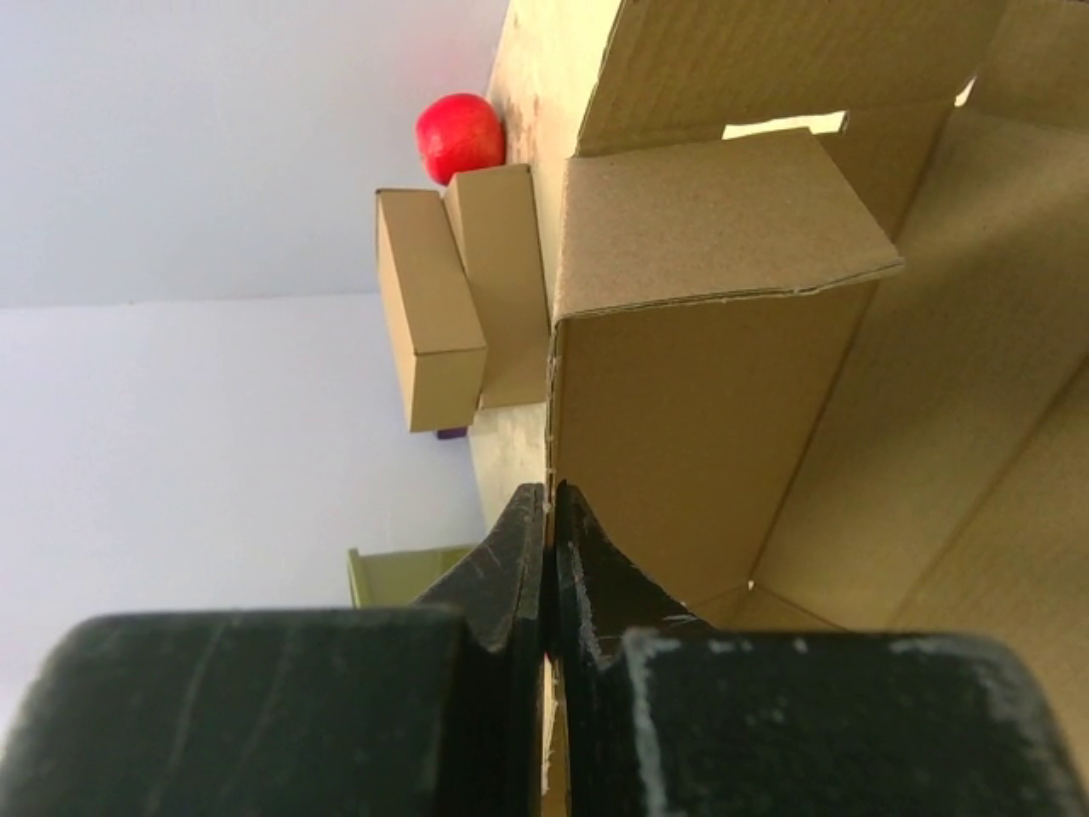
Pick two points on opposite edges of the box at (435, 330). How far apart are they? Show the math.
True size: about 19.8 cm
Endpoints: (406, 190), (455, 425)
Size in pixels = sqrt((455 - 406)^2 + (425 - 190)^2) = 240 px
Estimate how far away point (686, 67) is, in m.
0.128
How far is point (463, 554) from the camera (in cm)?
67.4
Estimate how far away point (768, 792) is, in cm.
2.9
